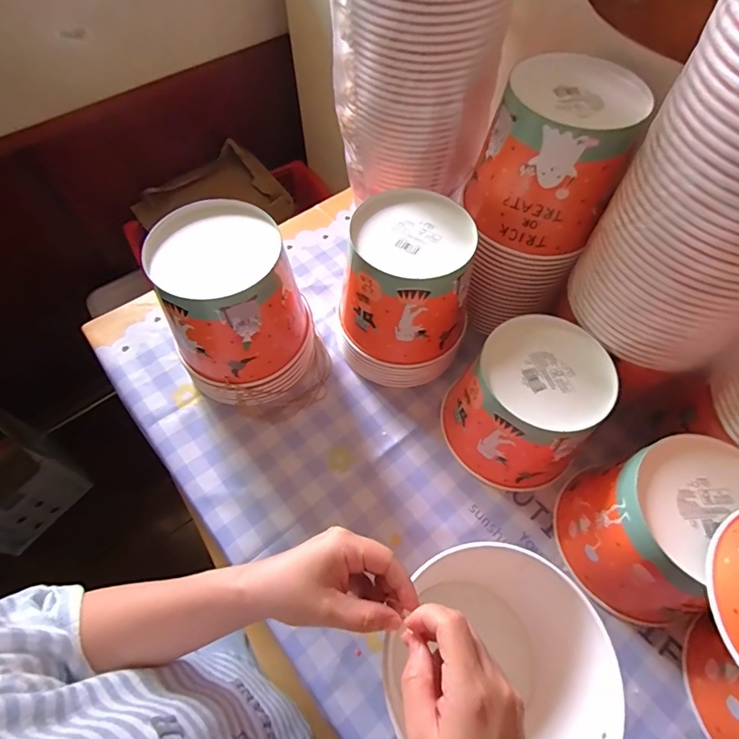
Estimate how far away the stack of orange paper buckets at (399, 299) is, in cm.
53.1
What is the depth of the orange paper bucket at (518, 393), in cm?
48.5
